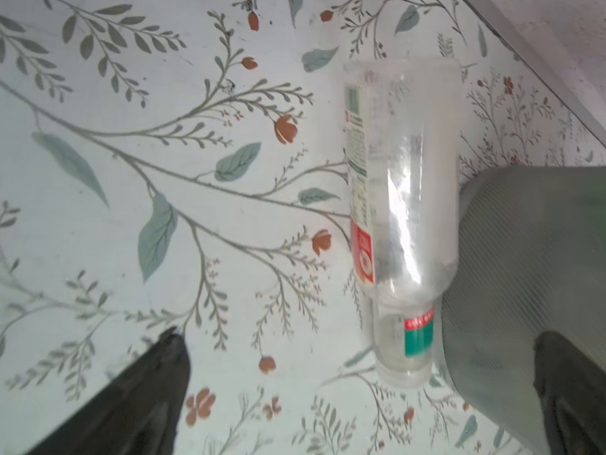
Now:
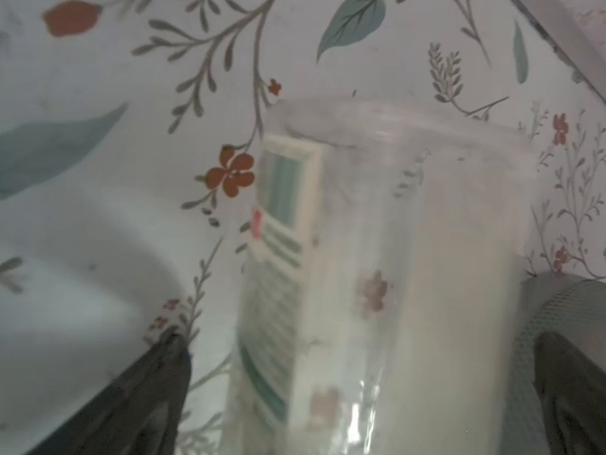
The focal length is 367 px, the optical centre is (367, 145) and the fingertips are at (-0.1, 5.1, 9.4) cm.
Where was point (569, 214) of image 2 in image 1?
[518, 136]
